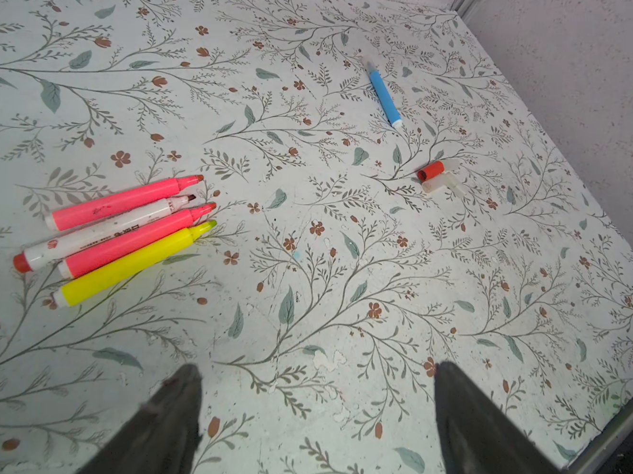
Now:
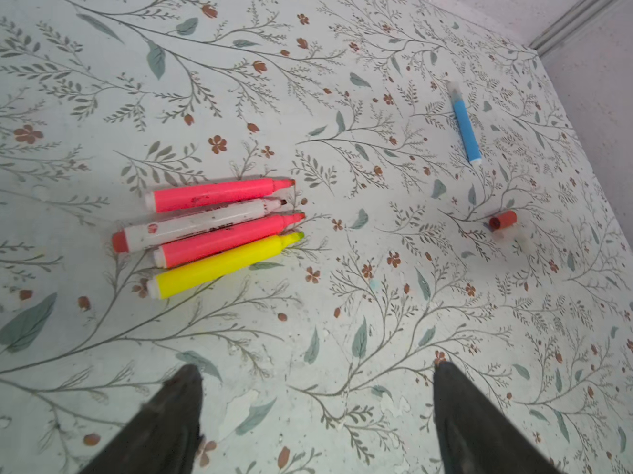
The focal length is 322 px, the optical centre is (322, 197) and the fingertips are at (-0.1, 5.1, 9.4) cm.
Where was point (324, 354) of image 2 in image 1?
[249, 327]
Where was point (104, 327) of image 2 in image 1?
[16, 342]
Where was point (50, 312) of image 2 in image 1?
out of view
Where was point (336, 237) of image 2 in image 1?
[253, 219]
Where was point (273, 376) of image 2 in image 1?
[196, 356]
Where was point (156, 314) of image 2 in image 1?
[69, 321]
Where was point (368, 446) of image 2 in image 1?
[303, 401]
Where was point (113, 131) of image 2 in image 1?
[11, 167]
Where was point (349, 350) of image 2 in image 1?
[276, 318]
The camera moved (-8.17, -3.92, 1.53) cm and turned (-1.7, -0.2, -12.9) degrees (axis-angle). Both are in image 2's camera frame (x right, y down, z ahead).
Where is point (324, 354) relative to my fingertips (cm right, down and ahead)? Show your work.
In image 1: (249, 327)
Lens distortion: small
With the camera's turn undone = (249, 327) rotated by (1.7, 0.2, 12.9) degrees = (225, 297)
Disparity in x = 225 - 324 = -99 px
Pixels from centre = 225 - 322 = -97 px
Depth = (focal length * move right - pixels from centre * move ahead) / disparity = (322 * (-8.17) - (-97) * 1.53) / (-99) = (-2630.74 - (-148.41)) / (-99) = -2482.33 / (-99) = 25.1 cm
Right of the camera: about 0.2 cm
Down from the camera: about 11.5 cm
From the fingertips = (right, down, depth) - fingertips = (0.2, 11.5, 25.1) - (-0.1, 5.1, 9.4) = (0.3, 6.4, 15.7) cm
Is that point where the fingertips would close? no
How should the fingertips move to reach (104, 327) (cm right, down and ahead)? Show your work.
In image 1: (16, 342)
Lens distortion: small
With the camera's turn undone = (16, 342) rotated by (1.7, 0.2, 12.9) degrees = (-2, 260)
Disparity in x = -2 - 104 = -106 px
Pixels from centre = -2 - 322 = -324 px
Depth = (focal length * move right - pixels from centre * move ahead) / disparity = (322 * (-8.17) - (-324) * 1.53) / (-106) = (-2630.74 - (-495.72)) / (-106) = -2135.02 / (-106) = 20.1 cm
Right of the camera: about -13.5 cm
Down from the camera: about 7.6 cm
From the fingertips = (right, down, depth) - fingertips = (-13.5, 7.6, 20.1) - (-0.1, 5.1, 9.4) = (-13.4, 2.5, 10.7) cm
Is that point where the fingertips would close? no
